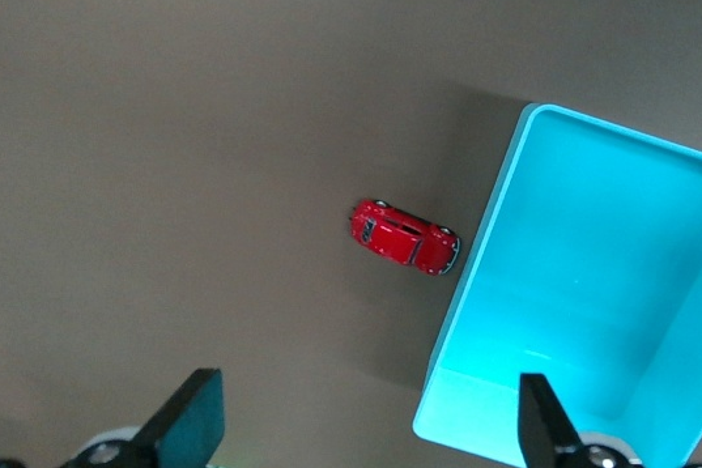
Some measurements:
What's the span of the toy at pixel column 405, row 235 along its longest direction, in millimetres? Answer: 108 mm
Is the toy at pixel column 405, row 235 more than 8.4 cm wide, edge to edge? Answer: No
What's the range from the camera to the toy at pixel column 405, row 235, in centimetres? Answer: 46.9 cm
